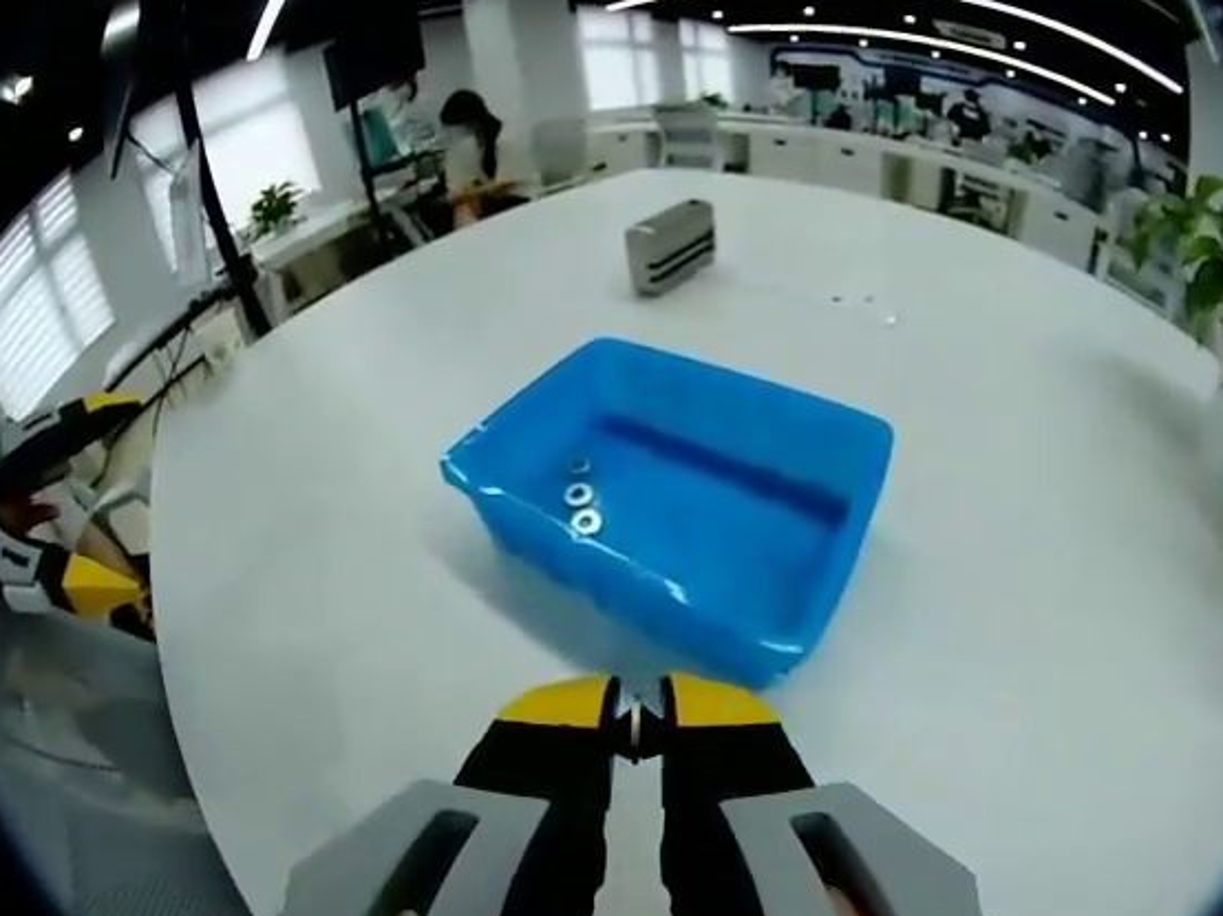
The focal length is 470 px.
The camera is 7.1 inches above the work surface.
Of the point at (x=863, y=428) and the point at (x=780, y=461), the point at (x=863, y=428) is higher.
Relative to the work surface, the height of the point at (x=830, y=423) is 1.8 inches.
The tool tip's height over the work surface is 2.0 inches.
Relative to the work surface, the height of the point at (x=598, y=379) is 1.3 inches.
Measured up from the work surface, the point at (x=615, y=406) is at 0.6 inches.
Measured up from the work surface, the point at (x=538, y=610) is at 0.0 inches.
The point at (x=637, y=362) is 1.8 inches above the work surface.
